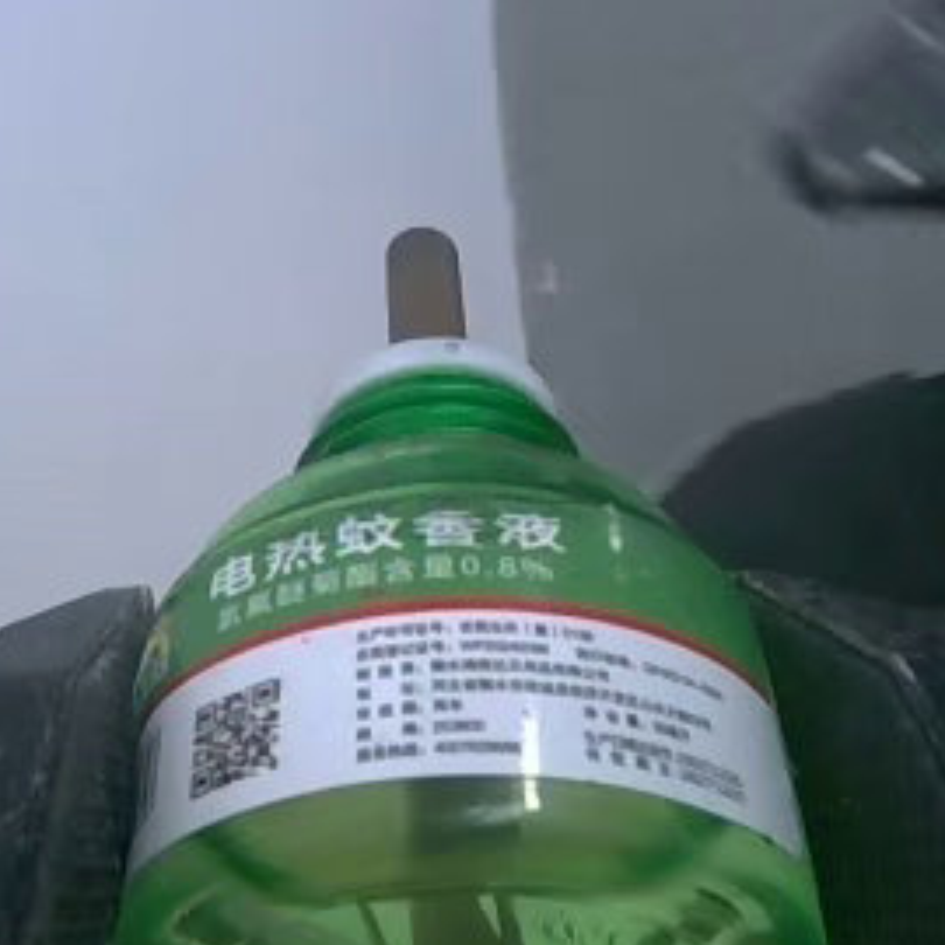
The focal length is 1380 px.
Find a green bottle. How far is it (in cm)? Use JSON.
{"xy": [463, 869], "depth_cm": 6.7}
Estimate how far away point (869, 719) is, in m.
0.074
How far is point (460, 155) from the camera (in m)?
0.622
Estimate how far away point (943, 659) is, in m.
0.075
